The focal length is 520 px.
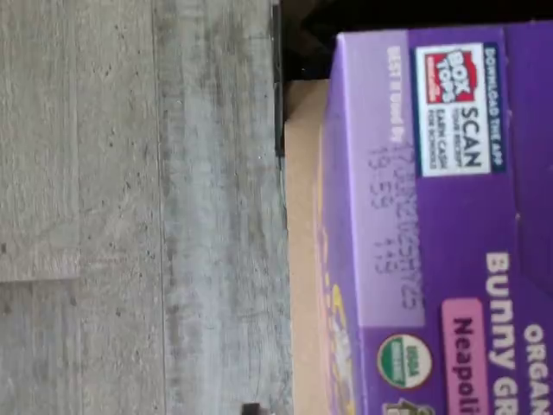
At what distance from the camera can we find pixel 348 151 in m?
0.10

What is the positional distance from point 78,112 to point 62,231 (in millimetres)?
85

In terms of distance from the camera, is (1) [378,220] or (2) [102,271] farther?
(2) [102,271]

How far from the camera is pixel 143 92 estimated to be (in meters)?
0.38

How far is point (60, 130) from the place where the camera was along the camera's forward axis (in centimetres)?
37.4

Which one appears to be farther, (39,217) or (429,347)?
(39,217)

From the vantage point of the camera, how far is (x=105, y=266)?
36.8 centimetres

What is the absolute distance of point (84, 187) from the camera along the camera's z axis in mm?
371

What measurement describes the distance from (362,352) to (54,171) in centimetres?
33.0

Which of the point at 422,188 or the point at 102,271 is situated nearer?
the point at 422,188

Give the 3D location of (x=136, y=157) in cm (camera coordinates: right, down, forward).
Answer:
(-10.5, -4.2, 37.3)

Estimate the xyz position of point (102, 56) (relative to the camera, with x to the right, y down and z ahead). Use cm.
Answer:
(-13.1, -11.5, 37.7)

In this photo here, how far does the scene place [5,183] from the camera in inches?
14.60

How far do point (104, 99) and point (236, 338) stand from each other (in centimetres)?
19.4

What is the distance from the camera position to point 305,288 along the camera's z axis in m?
0.30

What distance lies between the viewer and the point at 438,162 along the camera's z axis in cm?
9.8

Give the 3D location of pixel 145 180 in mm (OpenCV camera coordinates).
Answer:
(-99, -26, 372)

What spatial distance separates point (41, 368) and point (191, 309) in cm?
11.0

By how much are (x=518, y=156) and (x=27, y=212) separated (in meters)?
0.35

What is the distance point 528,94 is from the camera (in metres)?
0.10

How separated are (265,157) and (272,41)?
0.09 metres
